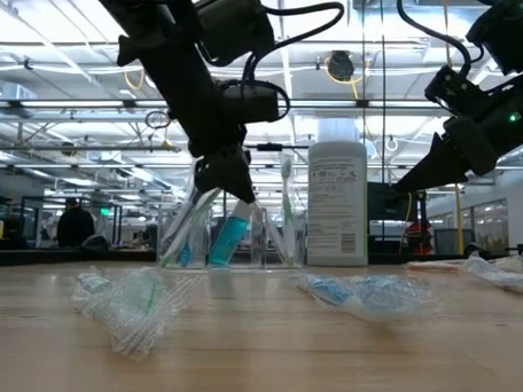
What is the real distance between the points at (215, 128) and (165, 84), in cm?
6.5
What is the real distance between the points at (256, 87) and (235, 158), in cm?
11.1
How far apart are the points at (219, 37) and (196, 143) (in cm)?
11.4
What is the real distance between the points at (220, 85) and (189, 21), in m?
0.07
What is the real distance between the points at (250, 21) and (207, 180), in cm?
16.1
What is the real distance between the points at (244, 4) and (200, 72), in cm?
7.9
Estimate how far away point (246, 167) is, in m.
0.37
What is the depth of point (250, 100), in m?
0.40
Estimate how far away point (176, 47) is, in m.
0.35
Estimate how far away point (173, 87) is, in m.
0.37
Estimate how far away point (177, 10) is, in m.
0.37
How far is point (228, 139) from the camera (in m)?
0.43
